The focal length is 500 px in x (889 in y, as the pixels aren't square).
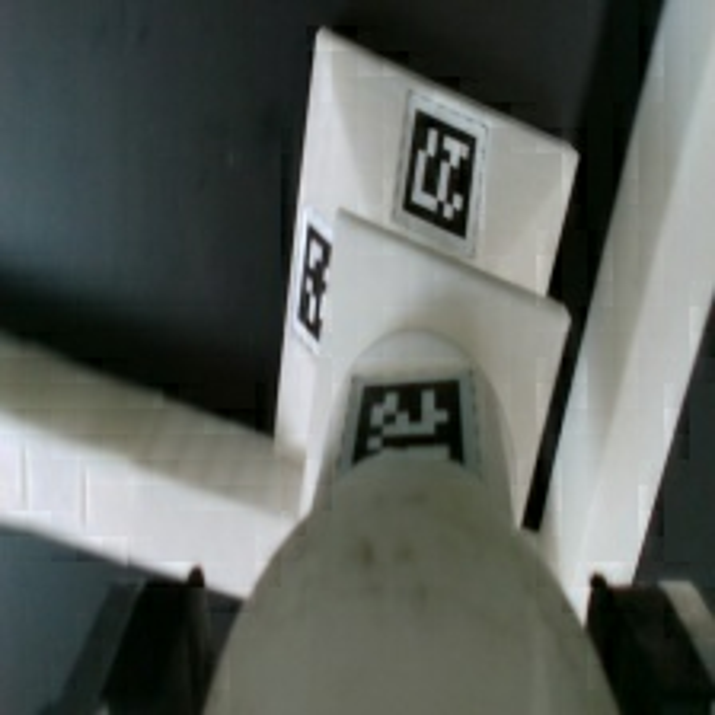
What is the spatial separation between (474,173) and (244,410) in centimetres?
10.0

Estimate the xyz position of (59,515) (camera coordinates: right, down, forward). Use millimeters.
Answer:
(-103, 31, 172)

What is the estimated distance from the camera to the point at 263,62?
0.171 metres

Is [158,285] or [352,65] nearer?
[352,65]

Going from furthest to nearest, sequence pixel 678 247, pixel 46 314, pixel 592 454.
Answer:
1. pixel 46 314
2. pixel 592 454
3. pixel 678 247

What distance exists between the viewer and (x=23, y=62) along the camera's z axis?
17.3 cm

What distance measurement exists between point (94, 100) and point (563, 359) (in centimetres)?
17.6

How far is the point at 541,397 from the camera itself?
0.132 metres

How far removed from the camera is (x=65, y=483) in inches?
6.67

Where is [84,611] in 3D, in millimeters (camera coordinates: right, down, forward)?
(-119, 62, 216)

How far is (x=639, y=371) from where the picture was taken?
15.7 cm

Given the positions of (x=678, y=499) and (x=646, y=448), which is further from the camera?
(x=678, y=499)

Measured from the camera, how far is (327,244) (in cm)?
17.0

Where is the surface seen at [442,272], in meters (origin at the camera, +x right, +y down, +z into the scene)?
(0.020, -0.011, 0.126)

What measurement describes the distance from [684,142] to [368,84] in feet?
0.302

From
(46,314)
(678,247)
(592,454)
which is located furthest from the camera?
(46,314)

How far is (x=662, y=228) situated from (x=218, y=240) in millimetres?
145

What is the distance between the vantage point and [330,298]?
0.132 metres

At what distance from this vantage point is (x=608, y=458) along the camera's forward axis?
16.3 cm

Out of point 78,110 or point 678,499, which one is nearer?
point 78,110

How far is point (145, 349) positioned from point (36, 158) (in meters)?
0.052

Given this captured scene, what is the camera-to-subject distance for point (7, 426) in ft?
0.545

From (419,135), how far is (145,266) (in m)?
0.104
